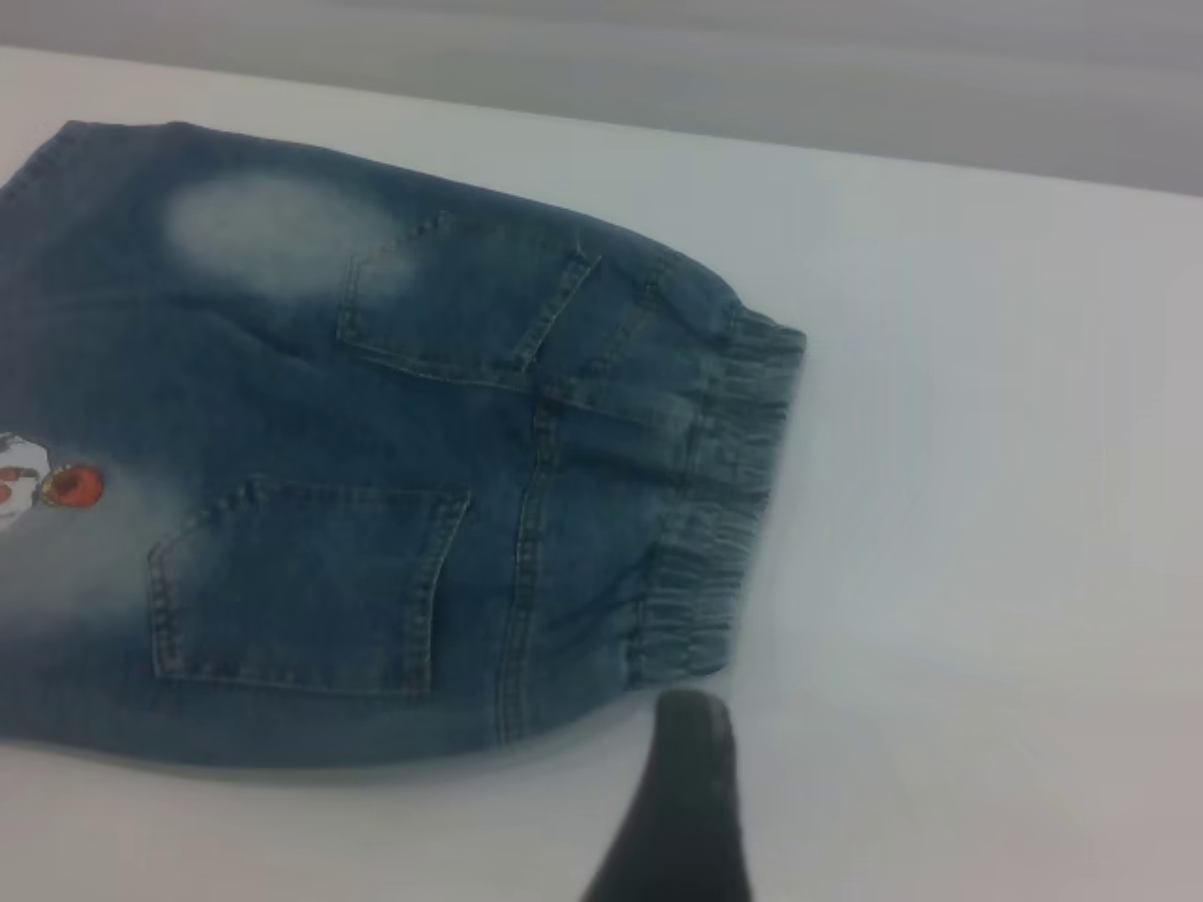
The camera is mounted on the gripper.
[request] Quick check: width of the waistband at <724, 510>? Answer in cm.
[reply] About 4.1cm
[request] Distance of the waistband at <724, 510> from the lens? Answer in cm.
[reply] About 53.0cm
